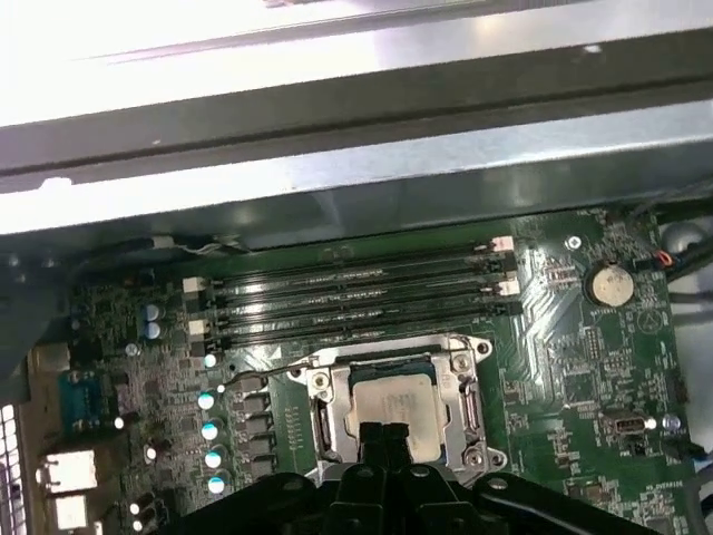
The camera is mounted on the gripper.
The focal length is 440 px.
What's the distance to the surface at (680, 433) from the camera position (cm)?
21.7 centimeters

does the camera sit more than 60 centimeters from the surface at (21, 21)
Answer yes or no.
no

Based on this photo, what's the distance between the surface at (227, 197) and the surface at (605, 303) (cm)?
20.3 centimeters

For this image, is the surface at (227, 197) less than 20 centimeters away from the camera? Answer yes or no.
yes

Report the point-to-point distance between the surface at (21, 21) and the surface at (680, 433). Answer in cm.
42.2 centimeters

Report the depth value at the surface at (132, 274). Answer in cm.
22.6 centimeters

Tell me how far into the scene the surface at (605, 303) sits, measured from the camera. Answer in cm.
21.5 centimeters

